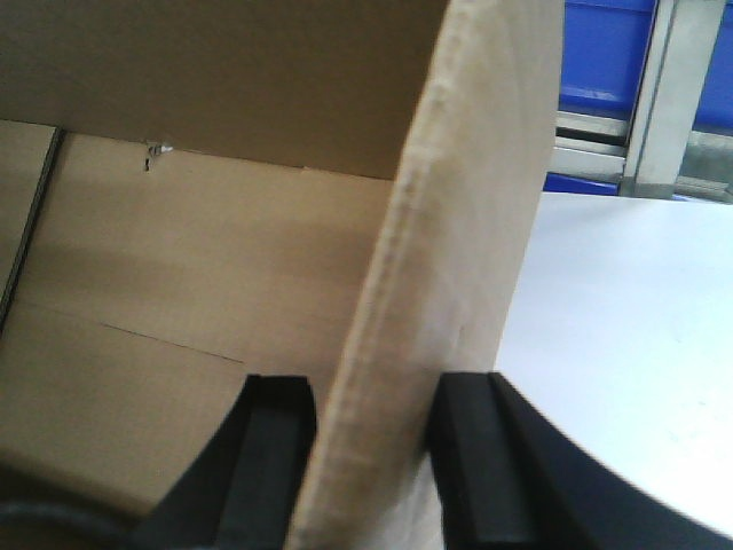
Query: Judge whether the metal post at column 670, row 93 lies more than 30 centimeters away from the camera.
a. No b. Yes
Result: b
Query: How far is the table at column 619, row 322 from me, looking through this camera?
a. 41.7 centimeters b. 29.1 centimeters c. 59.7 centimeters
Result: c
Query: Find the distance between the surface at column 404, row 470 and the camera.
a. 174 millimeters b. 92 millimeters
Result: b
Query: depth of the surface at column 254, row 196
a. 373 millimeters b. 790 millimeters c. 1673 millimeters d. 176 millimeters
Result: a
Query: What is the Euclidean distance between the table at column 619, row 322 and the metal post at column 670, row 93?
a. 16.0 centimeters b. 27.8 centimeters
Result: b
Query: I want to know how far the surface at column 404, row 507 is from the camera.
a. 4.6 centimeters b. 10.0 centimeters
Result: b
